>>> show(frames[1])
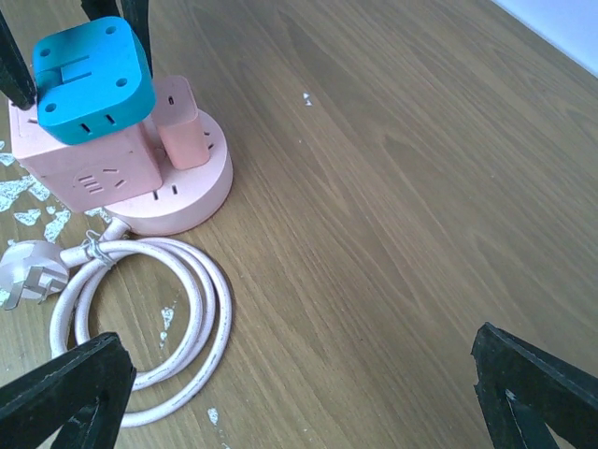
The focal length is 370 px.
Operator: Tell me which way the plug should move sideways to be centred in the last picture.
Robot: Right.
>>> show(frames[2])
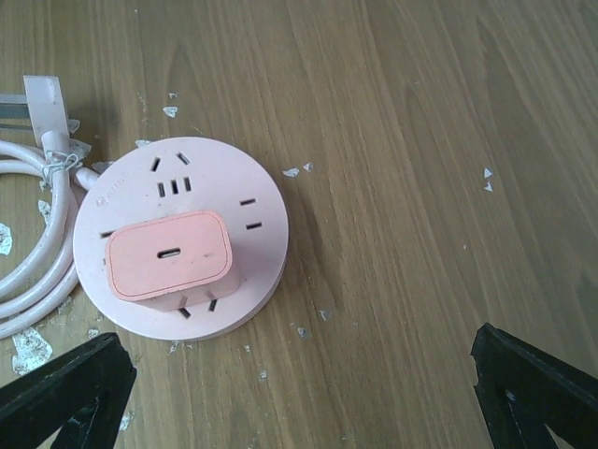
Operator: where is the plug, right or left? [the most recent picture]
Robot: Left.
